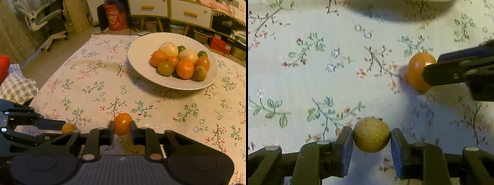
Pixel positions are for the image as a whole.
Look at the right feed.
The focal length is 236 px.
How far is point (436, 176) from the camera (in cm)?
7.4
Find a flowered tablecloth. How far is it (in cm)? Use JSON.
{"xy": [252, 52], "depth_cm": 21.7}
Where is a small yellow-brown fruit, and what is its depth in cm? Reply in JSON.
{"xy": [371, 135], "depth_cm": 14.8}
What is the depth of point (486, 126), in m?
0.217
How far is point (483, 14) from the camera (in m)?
0.315
